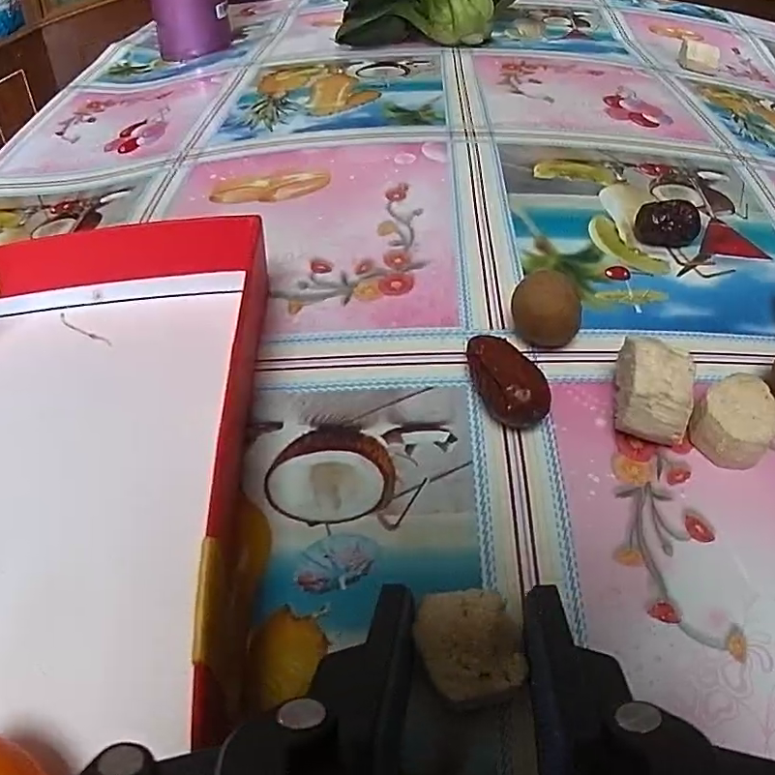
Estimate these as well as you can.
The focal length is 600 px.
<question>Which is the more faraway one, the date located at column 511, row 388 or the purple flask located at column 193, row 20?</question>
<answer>the purple flask</answer>
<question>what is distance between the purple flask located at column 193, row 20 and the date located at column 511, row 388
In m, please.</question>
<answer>0.436 m</answer>
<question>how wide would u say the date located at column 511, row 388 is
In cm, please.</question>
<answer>1.7 cm</answer>
